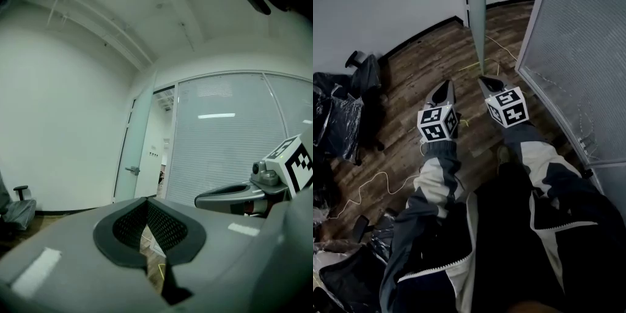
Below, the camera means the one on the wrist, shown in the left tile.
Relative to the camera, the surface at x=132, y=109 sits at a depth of 157 cm.
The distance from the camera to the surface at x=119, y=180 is 140 cm.
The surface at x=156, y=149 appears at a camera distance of 150 cm.
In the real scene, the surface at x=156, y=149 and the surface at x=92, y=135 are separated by 101 cm, point to point.
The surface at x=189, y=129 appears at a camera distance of 95 cm.
